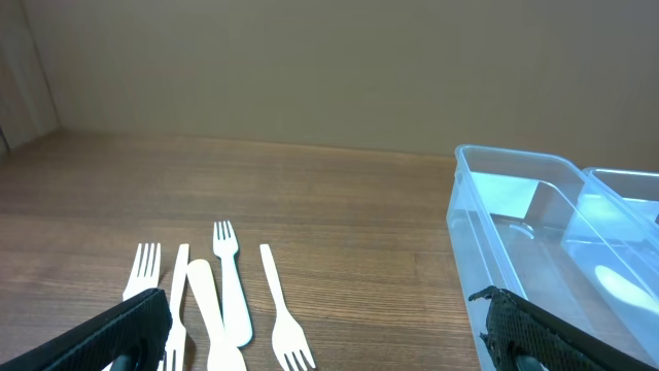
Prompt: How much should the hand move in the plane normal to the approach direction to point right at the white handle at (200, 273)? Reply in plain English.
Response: Go 13 cm left and 14 cm down.

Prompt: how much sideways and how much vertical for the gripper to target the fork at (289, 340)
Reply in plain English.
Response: Shift it 3 cm left and 16 cm down.

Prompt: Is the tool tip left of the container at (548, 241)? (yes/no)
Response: yes

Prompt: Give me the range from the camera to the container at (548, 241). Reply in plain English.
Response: The container at (548, 241) sits about 41 cm away.

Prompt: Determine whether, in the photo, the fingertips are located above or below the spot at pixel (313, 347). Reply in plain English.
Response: The fingertips appear above the spot at pixel (313, 347) in the photo.

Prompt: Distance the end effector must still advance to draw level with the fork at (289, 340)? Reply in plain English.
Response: Roughly 12 cm ahead of the tips.

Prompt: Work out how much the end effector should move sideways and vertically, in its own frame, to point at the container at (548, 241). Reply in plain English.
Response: It's 27 cm right and 17 cm down in the gripper's frame.

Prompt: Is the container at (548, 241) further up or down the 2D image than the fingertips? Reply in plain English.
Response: In the 2D image, the container at (548, 241) appears further up.

